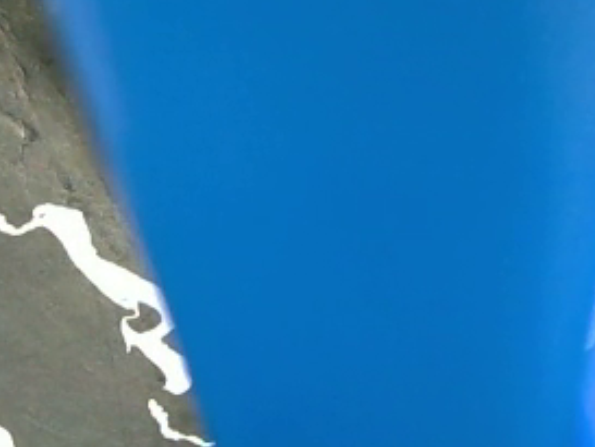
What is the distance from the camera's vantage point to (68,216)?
0.545ft

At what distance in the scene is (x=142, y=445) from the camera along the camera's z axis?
0.646ft

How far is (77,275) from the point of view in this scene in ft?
0.57

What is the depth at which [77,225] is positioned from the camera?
0.17m

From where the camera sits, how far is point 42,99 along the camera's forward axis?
154 millimetres

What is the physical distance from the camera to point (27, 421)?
0.19 m

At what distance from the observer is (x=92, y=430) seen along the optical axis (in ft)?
0.63

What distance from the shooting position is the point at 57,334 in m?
0.18

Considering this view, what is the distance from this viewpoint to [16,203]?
0.537ft
